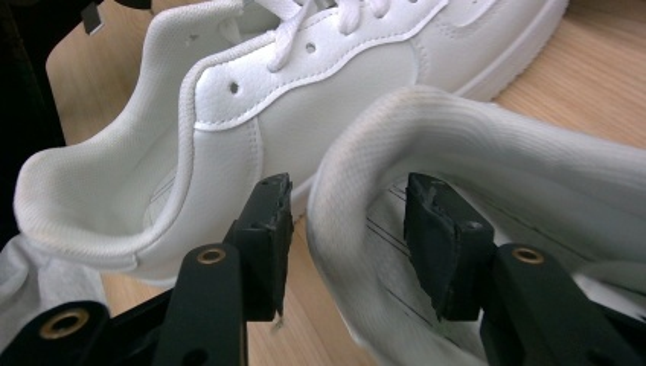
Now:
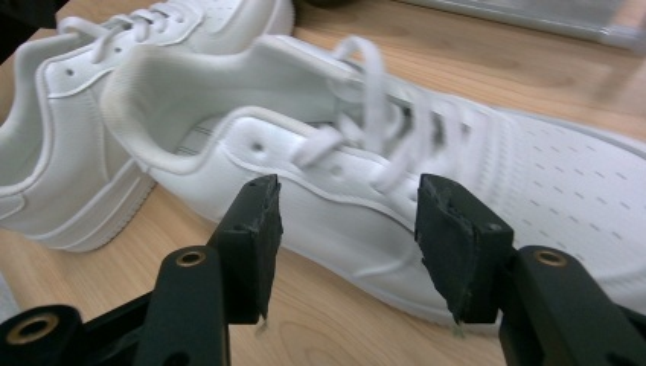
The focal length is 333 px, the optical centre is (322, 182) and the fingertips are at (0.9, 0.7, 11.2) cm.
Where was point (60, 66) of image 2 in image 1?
[220, 74]
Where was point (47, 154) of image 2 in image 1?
[177, 206]
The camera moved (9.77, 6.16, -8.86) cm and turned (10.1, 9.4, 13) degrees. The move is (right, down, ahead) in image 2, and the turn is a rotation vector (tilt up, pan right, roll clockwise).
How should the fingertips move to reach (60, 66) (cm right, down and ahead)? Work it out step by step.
Same point in image 1: (220, 74)
Lens distortion: small
Corrected for the turn = (220, 74) rotated by (-10.1, -9.4, -13) degrees = (145, 163)
Parallax in y = 163 - 66 = 97 px
Pixels from centre = 163 - 182 = -19 px
Depth = (focal length * move down - pixels from centre * move ahead) / parallax = (333 * 6.16 - (-19) * (-8.86)) / 97 = (2051.28 - 168.34) / 97 = 1882.94 / 97 = 19.4 cm
Right of the camera: about -15.5 cm
Down from the camera: about -6.9 cm
From the fingertips = (right, down, depth) - fingertips = (-15.5, -6.9, 19.4) - (0.9, 0.7, 11.2) = (-16.4, -7.6, 8.2) cm
If I closed now, would that point be between the fingertips? no
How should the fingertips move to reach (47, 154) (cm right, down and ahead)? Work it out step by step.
Same point in image 1: (177, 206)
Lens distortion: small
Corrected for the turn = (177, 206) rotated by (-10.1, -9.4, -13) degrees = (117, 315)
Parallax in y = 315 - 154 = 161 px
Pixels from centre = 315 - 182 = 133 px
Depth = (focal length * move down - pixels from centre * move ahead) / parallax = (333 * 6.16 - 133 * (-8.86)) / 161 = (2051.28 - (-1178.38)) / 161 = 3229.66 / 161 = 20.1 cm
Right of the camera: about -16.8 cm
Down from the camera: about -1.7 cm
From the fingertips = (right, down, depth) - fingertips = (-16.8, -1.7, 20.1) - (0.9, 0.7, 11.2) = (-17.7, -2.4, 8.9) cm
If I closed now, would that point be between the fingertips? no
